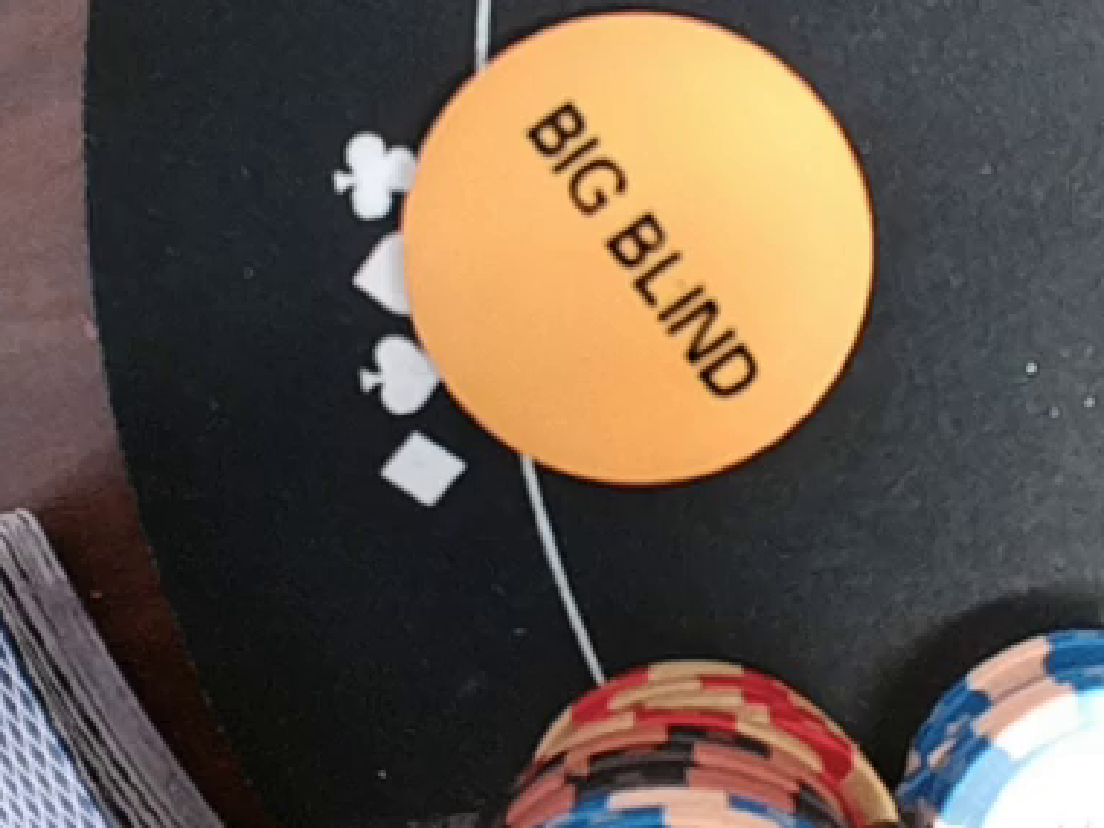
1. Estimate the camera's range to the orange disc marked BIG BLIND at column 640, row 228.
9.8 centimetres
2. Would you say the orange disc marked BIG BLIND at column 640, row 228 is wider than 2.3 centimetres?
yep
